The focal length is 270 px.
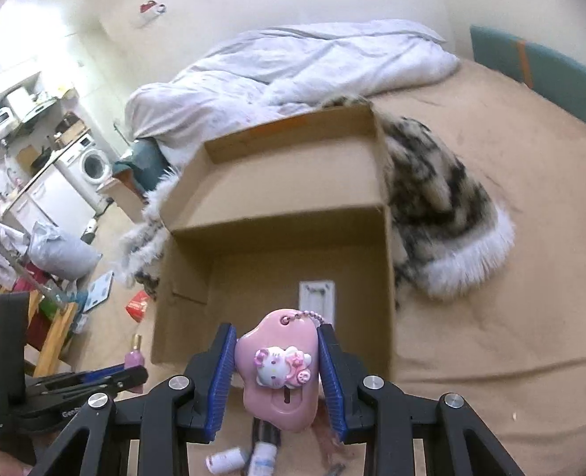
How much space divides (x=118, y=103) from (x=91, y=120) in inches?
19.82

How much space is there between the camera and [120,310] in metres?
1.195

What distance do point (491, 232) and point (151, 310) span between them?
0.577 m

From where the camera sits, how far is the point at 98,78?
230.9 centimetres

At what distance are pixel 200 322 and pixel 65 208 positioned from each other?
2.615 meters

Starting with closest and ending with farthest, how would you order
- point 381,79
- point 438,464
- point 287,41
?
point 438,464, point 381,79, point 287,41

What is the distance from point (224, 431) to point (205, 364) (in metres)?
0.277

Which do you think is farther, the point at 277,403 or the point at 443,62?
the point at 443,62

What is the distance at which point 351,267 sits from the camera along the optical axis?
0.341 meters

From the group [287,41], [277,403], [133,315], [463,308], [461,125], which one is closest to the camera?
[277,403]

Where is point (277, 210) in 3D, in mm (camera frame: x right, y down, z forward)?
(-16, -29, 293)

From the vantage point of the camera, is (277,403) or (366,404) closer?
(366,404)

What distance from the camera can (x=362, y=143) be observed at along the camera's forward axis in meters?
0.349

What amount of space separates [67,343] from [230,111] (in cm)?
165.2

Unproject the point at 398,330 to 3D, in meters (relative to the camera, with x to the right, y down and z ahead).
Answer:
(0.131, 0.110, 0.304)

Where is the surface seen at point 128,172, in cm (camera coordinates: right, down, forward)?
(-39.1, -16.8, 56.2)

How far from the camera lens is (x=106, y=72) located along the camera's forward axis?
239.7 cm

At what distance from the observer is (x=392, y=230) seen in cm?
33.7

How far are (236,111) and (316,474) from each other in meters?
0.678

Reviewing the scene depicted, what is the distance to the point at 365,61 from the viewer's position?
0.885 metres

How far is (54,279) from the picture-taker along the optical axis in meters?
1.481

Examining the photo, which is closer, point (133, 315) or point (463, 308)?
point (463, 308)

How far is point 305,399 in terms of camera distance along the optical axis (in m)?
0.102
